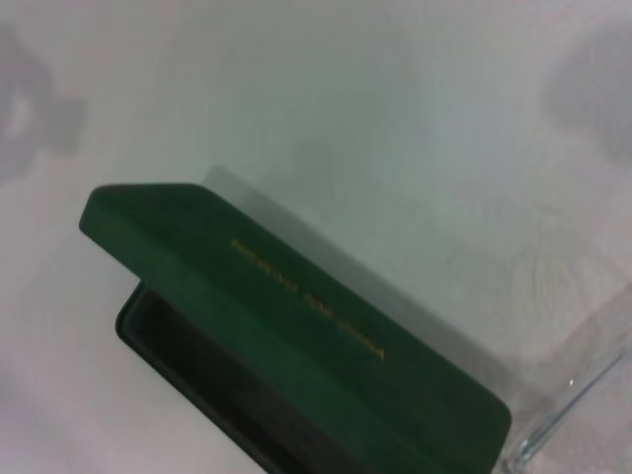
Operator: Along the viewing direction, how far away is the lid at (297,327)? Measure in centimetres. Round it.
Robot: 19 centimetres
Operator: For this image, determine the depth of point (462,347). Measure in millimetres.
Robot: 240 millimetres
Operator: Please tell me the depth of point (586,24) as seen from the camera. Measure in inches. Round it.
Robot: 10 inches
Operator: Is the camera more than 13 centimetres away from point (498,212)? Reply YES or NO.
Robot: YES
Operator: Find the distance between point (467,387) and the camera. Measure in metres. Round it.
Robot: 0.21 metres
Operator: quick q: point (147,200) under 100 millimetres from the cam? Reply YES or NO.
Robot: NO
